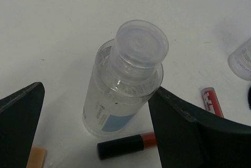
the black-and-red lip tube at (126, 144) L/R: right
